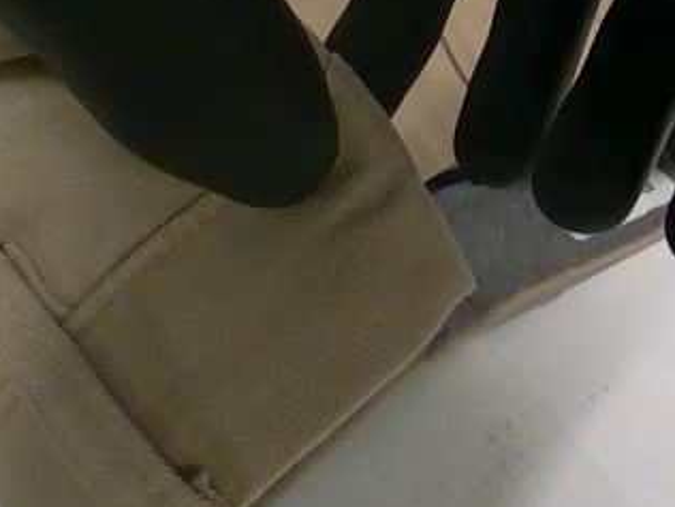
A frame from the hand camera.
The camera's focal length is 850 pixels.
Operator: I'd like the distance from the camera to point (509, 482).
Robot: About 7.9 inches.
Operator: I'd like the distance from the camera to point (176, 418).
Robot: About 5.9 inches.
Operator: I'd like the distance from the camera to point (355, 484).
Robot: About 7.3 inches.
